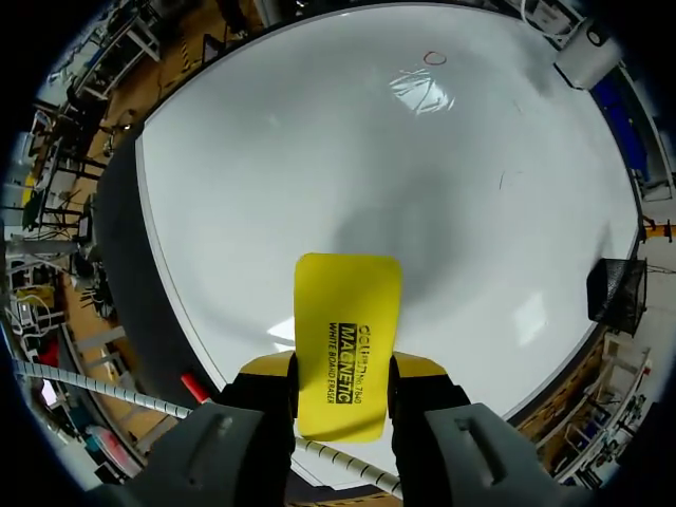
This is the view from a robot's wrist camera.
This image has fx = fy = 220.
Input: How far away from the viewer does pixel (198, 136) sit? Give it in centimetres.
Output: approx. 17.5cm
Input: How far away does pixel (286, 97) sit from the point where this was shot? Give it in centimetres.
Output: approx. 17.0cm
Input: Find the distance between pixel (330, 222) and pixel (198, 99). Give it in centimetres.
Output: approx. 23.4cm
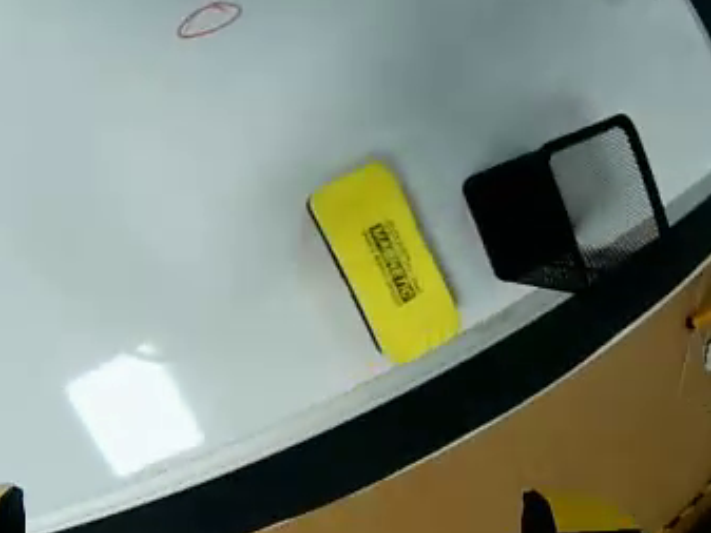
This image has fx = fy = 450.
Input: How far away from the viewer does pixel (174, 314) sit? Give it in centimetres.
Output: approx. 25.0cm
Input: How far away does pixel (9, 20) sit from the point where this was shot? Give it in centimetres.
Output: approx. 21.7cm
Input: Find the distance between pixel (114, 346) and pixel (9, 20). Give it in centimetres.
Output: approx. 26.2cm
